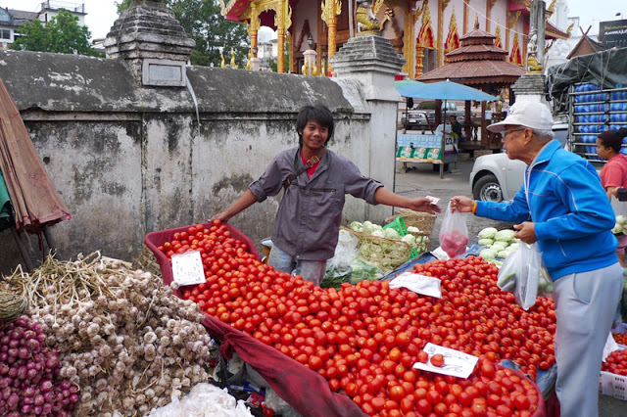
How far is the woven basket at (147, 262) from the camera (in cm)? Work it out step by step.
Edge pixels: (133, 263), (161, 274)
True span: about 24.3 cm
Span in the image = sqrt((161 - 133)^2 + (274 - 263)^2) = 30 px
Focal length: about 500 px
Depth = focal length * true span / span in the image = 500 * 24.3 / 30 = 405.0 cm
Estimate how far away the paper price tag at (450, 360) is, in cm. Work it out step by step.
Edge pixels: (422, 351), (475, 366)
True span: about 28.5 cm
Span in the image = sqrt((475 - 422)^2 + (366 - 351)^2) = 55 px
Depth = focal length * true span / span in the image = 500 * 28.5 / 55 = 259.1 cm
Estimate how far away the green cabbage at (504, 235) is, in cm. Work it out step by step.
Edge pixels: (494, 235), (514, 236)
True span: about 26.8 cm
Span in the image = sqrt((514 - 494)^2 + (236 - 235)^2) = 20 px
Depth = focal length * true span / span in the image = 500 * 26.8 / 20 = 670.0 cm
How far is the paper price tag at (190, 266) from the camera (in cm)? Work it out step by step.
Edge pixels: (185, 252), (191, 285)
True span: about 24.0 cm
Span in the image = sqrt((191 - 185)^2 + (285 - 252)^2) = 34 px
Depth = focal length * true span / span in the image = 500 * 24.0 / 34 = 352.9 cm
